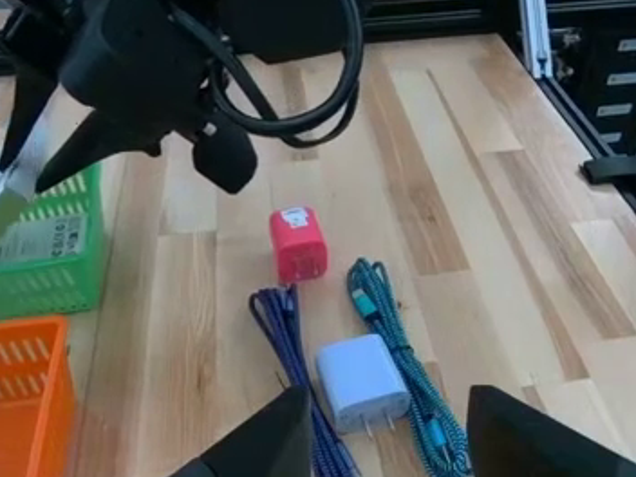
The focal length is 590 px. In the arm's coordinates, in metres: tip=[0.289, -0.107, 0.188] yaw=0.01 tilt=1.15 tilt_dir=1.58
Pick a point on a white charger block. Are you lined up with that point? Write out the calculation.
White charger block: at (364, 385)
Spot straight below the gripper: below the image
Offset right in the image ≈ 0.002 m
Offset up in the image ≈ 0.134 m
Image right, in the arm's axes = (cos(yaw), sin(yaw)) = (cos(0.01), sin(0.01)) = (1.000, 0.010)
Image up, in the arm's axes = (-sin(yaw), cos(yaw)) = (-0.010, 1.000)
Move = offset right · image right + offset up · image up = 0.002 · (1.000, 0.010) + 0.134 · (-0.010, 1.000) = (0.001, 0.134) m
New position = tip + move = (0.289, -0.107) + (0.001, 0.134) = (0.290, 0.027) m
Length of the move = √(0.001² + 0.134²) = 0.134 m
Lined up (within 0.02 m)? 0.134 ≥ 0.02, so no
